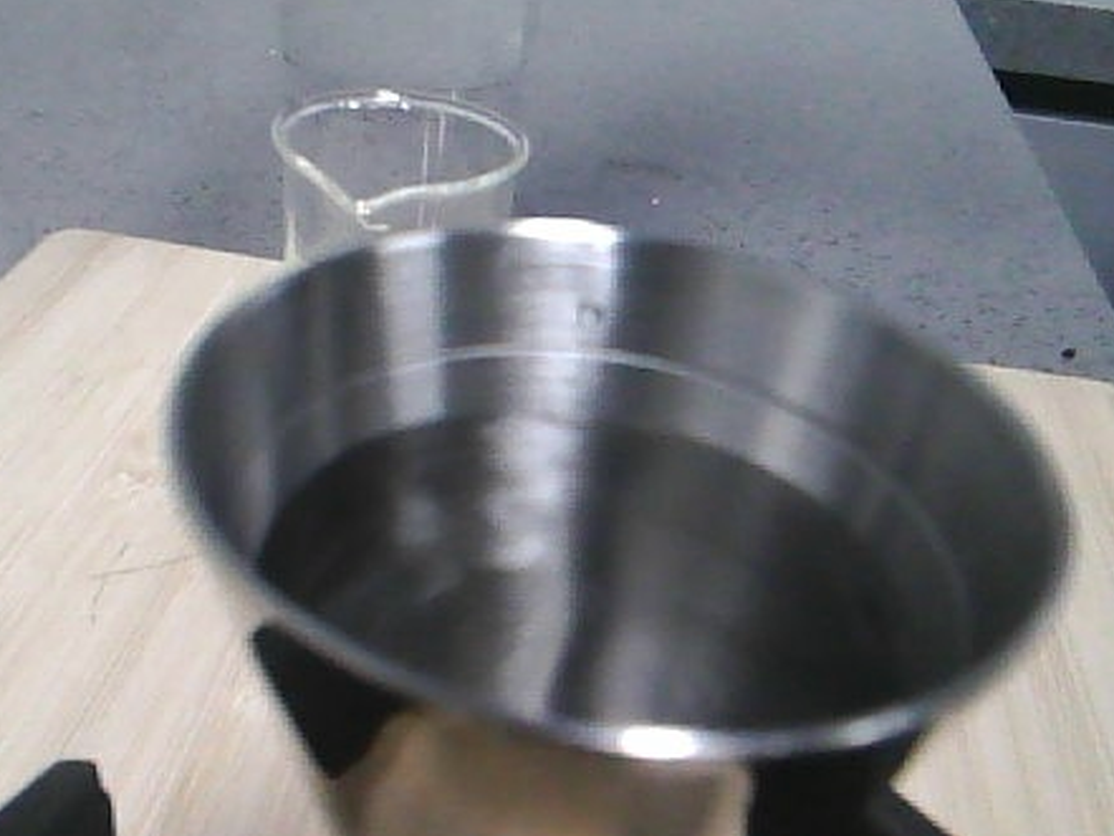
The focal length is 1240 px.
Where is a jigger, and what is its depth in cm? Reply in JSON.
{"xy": [615, 539], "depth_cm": 9.7}
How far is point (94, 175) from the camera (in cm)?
40.8
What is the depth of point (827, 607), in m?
0.087
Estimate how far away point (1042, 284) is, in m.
0.398
